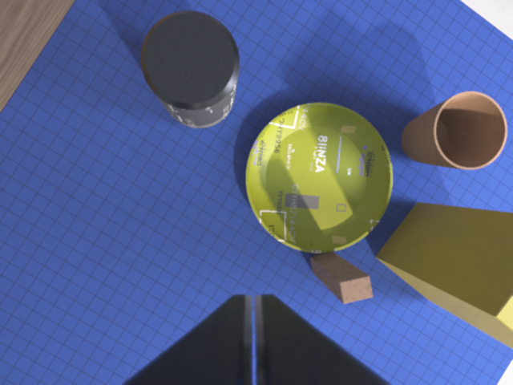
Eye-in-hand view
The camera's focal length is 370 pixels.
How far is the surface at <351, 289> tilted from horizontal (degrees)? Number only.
0

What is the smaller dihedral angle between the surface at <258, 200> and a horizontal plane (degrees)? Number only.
41

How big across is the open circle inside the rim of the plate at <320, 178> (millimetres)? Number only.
149

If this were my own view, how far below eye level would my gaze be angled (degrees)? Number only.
84

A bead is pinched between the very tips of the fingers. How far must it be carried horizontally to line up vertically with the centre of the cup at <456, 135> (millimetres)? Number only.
230

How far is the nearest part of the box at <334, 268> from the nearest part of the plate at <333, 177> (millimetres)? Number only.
4

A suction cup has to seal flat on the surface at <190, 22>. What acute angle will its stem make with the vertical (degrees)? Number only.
0

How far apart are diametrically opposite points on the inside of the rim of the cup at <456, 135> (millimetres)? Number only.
66

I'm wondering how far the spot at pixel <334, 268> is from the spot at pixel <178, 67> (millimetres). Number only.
218

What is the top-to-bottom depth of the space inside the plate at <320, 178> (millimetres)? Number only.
16

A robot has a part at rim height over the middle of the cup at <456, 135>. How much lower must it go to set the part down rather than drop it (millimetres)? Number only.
70

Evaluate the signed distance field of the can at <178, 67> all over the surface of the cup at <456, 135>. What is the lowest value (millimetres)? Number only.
178

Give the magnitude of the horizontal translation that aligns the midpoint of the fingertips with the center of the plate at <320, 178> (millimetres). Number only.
102

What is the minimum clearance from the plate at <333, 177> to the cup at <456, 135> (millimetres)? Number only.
23

